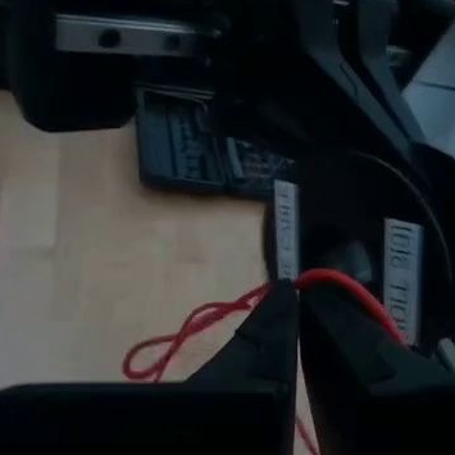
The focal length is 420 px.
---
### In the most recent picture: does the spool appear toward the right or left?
right

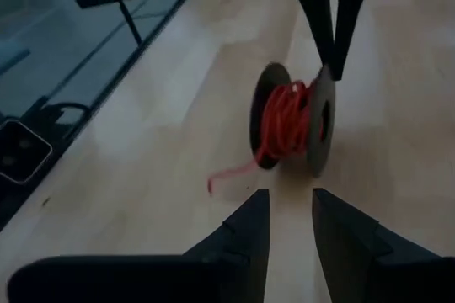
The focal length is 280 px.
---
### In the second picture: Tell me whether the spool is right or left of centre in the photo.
right

